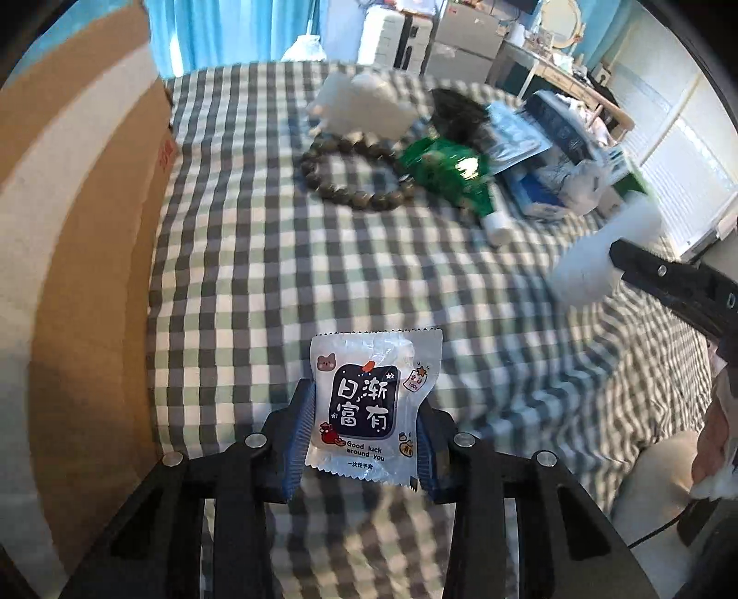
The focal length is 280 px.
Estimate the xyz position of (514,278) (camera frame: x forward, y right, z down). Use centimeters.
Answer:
(17.8, 11.1, -2.6)

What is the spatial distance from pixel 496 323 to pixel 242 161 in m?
0.217

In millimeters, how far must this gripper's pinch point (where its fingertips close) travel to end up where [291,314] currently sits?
53

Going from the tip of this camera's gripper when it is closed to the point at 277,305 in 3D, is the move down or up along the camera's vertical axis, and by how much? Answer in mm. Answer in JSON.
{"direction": "up", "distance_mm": 40}

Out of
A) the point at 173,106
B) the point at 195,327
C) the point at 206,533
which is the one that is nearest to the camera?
the point at 206,533

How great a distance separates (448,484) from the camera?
0.209ft

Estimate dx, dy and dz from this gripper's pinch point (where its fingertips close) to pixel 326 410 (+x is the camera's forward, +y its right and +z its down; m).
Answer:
(-0.019, -0.013, 0.004)

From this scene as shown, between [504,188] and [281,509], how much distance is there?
28.9 centimetres

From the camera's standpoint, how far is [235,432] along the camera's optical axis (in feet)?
0.401

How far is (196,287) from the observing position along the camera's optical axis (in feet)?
0.483

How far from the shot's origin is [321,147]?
0.640 ft

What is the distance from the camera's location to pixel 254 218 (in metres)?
0.170

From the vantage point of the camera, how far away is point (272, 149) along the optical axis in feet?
0.628

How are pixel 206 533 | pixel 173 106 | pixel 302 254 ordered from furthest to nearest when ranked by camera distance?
pixel 173 106 > pixel 302 254 > pixel 206 533

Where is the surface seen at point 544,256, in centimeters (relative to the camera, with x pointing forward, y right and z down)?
(19.2, 15.3, -4.8)

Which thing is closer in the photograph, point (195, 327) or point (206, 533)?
point (206, 533)

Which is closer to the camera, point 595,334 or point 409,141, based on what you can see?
point 595,334

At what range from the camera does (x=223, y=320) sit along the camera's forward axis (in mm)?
142

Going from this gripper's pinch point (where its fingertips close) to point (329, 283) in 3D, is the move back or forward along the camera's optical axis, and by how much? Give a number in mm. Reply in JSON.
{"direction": "forward", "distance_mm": 30}

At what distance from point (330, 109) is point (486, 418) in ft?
0.777

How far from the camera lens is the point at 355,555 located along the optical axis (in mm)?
103

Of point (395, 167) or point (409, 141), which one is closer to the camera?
point (395, 167)

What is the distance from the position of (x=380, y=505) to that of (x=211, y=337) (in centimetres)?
12.3

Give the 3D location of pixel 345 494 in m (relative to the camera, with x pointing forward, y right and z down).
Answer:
(0.117, -0.006, 0.086)

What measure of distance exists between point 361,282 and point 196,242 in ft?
0.359

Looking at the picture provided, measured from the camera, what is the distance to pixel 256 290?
0.499 ft

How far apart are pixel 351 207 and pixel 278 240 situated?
55mm
